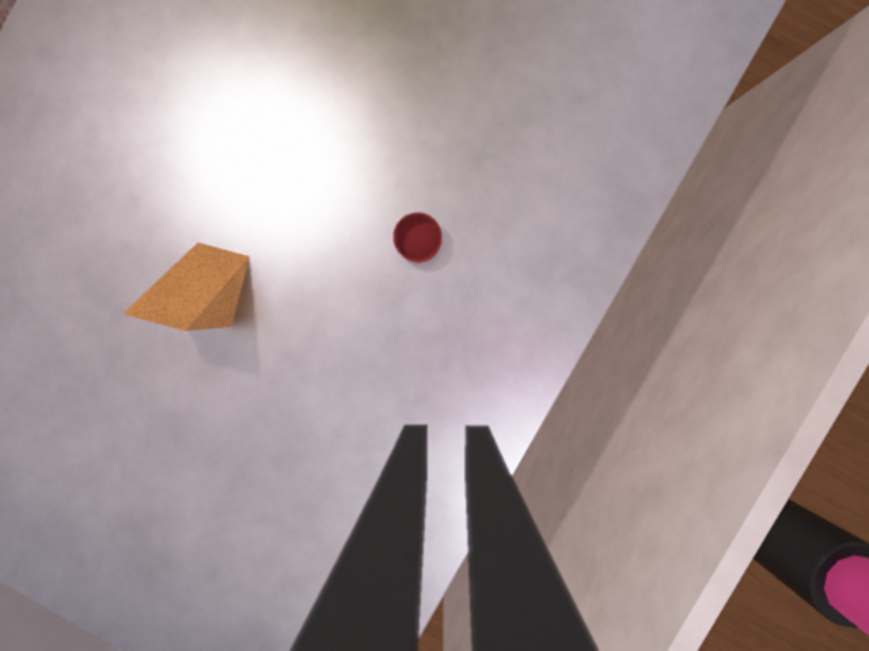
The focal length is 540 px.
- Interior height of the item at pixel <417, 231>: 1.7 centimeters
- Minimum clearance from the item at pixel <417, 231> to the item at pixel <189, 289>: 15.6 centimeters
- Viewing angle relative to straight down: 2 deg
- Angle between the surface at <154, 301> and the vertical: 37 deg
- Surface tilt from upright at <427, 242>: 90 deg
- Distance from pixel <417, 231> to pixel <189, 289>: 23.0 centimeters
